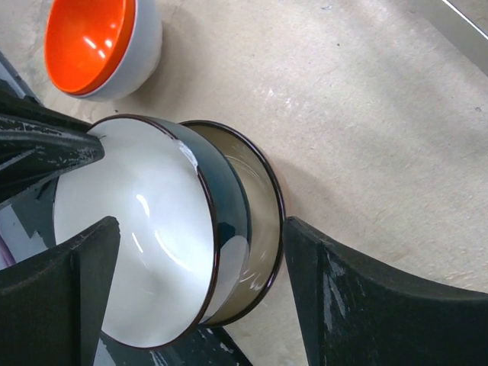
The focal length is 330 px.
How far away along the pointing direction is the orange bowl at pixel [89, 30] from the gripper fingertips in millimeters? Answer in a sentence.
For the fingertips to be even with the orange bowl at pixel [89, 30], the arm must advance 221 mm.
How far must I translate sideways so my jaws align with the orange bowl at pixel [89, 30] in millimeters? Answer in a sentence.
Centering the tool tip on the orange bowl at pixel [89, 30] calls for a sideways translation of 104 mm left.
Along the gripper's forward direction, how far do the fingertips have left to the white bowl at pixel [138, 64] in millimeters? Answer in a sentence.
Looking down the gripper's axis, the fingertips are behind the white bowl at pixel [138, 64] by 162 mm.
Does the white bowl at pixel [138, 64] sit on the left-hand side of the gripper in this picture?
Yes
